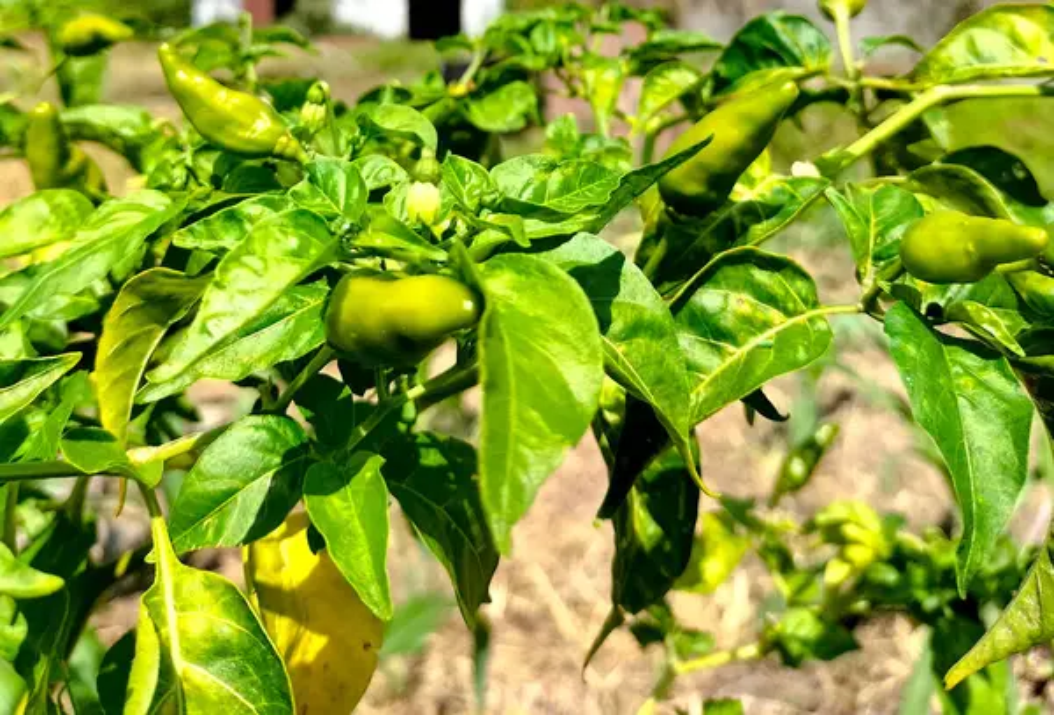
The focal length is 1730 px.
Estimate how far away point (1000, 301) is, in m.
0.52
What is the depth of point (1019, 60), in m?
0.59
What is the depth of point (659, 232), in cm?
56.0
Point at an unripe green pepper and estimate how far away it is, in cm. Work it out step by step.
Location: (397, 317)
Endpoints: (325, 327), (478, 306)
Size in the image = √((478 − 325)² + (327 − 306)²) = 154 px
Actual size ≈ 3.9 cm
Distance from the camera = focal length × actual size / size in the image = 1730 × 3.9 / 154 = 43.8 cm
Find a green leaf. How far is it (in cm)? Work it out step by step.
Location: (531, 382)
Endpoints: (506, 550), (541, 259)
Size in the image = √((541 − 506)² + (550 − 259)²) = 293 px
Actual size ≈ 6.7 cm
Distance from the camera = focal length × actual size / size in the image = 1730 × 6.7 / 293 = 39.6 cm
